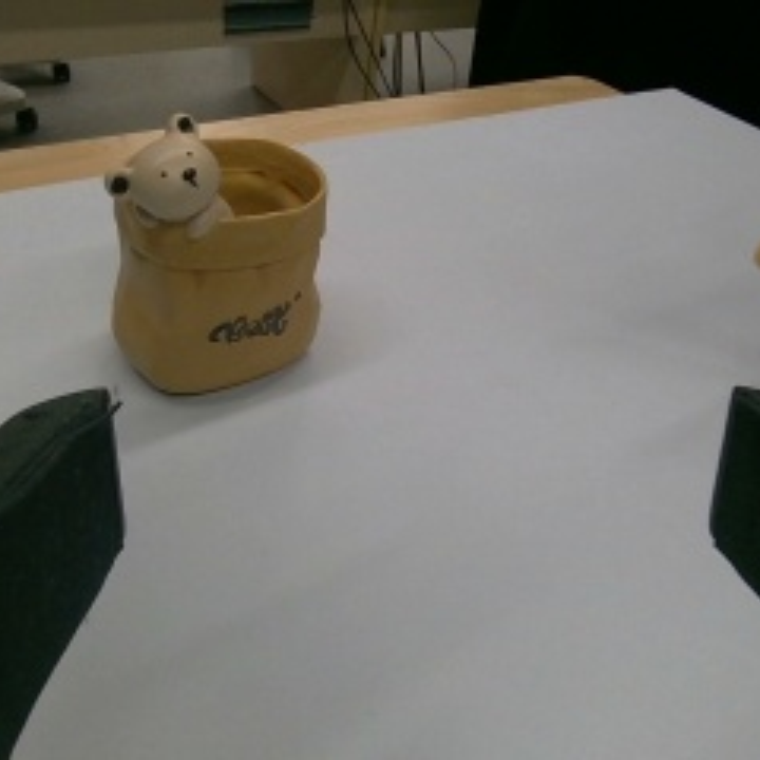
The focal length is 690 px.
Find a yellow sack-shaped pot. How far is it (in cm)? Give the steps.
Pixel: (216, 308)
Edges: (123, 263), (316, 268)
Size in the image = √((316 - 123)² + (268 - 263)²) = 193 px
Actual size ≈ 7.1 cm
Distance from the camera = focal length · actual size / size in the image = 690 · 7.1 / 193 = 25.4 cm
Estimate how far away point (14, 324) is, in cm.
29.6
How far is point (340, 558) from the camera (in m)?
0.226
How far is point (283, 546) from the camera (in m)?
0.227
